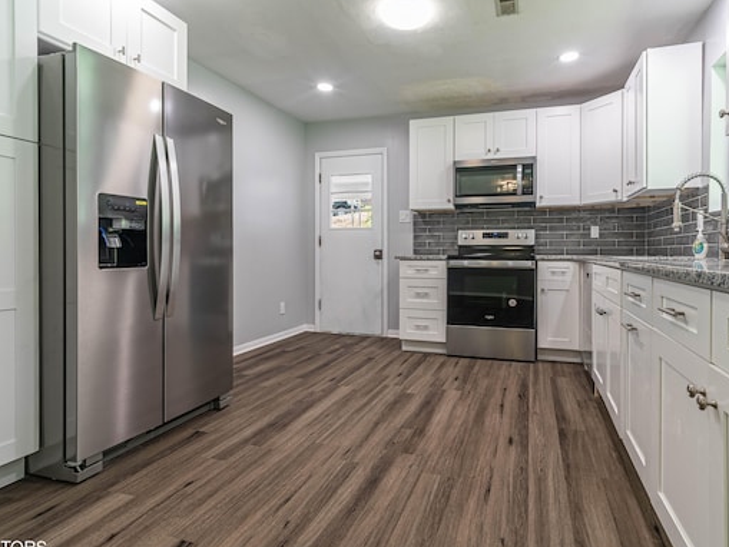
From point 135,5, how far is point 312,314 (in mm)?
3542

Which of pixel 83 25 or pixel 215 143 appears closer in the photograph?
pixel 83 25

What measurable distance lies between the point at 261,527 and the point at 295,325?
3.52m

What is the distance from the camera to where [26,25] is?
5.80ft

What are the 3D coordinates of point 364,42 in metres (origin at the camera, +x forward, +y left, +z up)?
(3.13, 0.00, 1.69)

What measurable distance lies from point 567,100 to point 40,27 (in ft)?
13.7

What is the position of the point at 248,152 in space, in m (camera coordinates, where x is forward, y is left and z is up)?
(4.13, 1.10, 1.15)

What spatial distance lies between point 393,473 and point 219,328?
1.31 meters

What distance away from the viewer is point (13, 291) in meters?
1.73

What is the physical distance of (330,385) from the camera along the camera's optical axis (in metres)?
3.06

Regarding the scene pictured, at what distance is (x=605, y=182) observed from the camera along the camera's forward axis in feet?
11.6

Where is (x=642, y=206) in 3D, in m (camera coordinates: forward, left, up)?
(3.91, -2.58, 0.62)

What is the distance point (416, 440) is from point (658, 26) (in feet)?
10.2

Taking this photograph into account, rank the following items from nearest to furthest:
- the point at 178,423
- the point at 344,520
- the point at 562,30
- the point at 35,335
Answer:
the point at 344,520 → the point at 35,335 → the point at 178,423 → the point at 562,30

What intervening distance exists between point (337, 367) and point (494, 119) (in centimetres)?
270

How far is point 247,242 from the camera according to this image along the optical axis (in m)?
4.12

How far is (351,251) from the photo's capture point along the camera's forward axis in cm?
500

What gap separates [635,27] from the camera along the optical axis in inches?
112

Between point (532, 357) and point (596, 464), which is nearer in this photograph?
point (596, 464)

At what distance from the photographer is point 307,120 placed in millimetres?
5081

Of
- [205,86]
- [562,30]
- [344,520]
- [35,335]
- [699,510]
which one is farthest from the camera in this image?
[205,86]

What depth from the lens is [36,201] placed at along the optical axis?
5.93 feet
